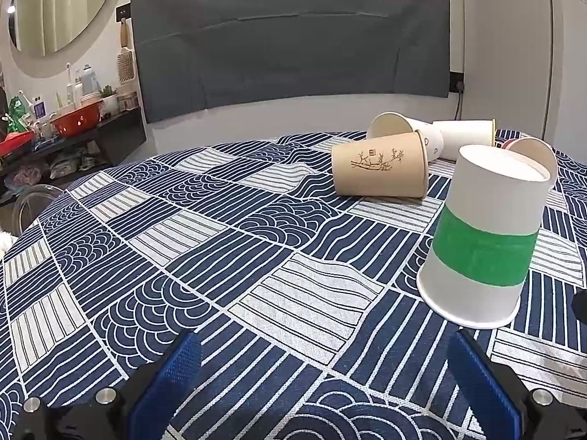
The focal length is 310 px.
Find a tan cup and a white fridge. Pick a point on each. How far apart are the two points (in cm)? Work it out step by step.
Tan cup: pixel (379, 167), depth ≈ 25.9 cm
White fridge: pixel (542, 57), depth ≈ 58.6 cm
Gap in the image plane ≈ 77.1 cm
Depth gap = 58.6 − 25.9 = 32.7 cm
Total distance = √(gap in the image plane² + depth gap²) = √(77.1² + 32.7²) = 83.7 cm
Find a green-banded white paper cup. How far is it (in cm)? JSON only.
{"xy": [473, 271], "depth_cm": 14.5}
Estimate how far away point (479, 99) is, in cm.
95.0
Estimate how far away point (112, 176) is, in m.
0.40
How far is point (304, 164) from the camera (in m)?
0.37
